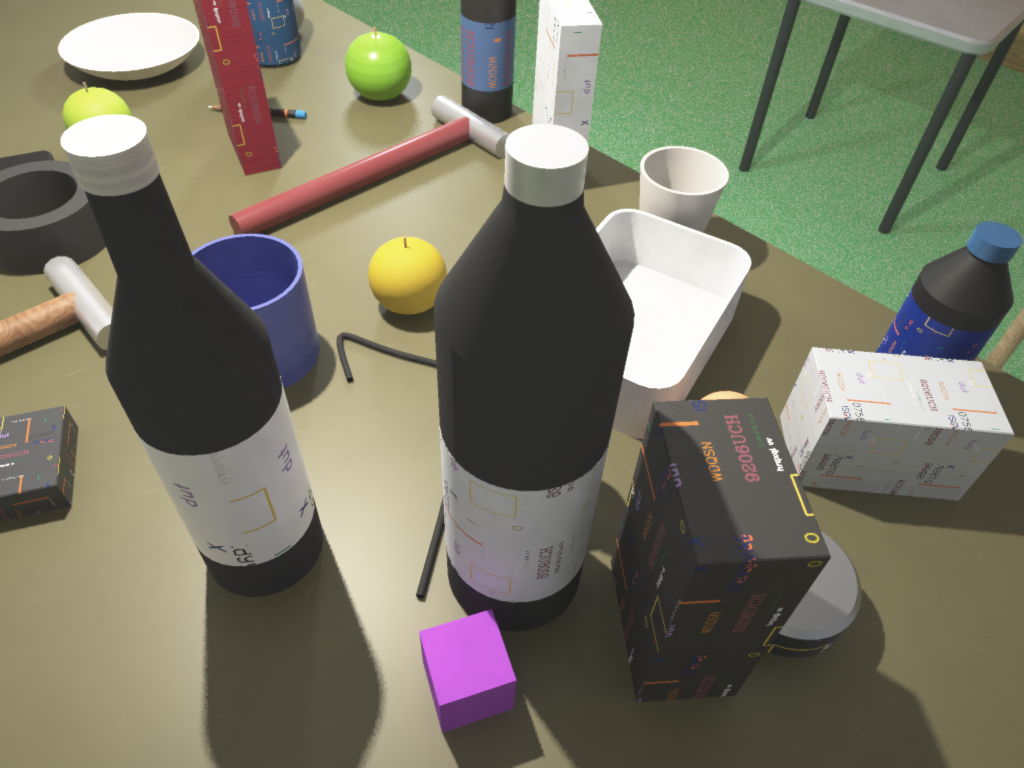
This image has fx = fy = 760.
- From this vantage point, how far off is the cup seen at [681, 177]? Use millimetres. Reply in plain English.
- About 727 mm from the camera.
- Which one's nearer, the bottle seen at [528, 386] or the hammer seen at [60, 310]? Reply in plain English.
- Looks like the bottle.
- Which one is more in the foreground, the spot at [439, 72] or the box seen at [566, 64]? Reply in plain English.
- The box seen at [566, 64] is in front.
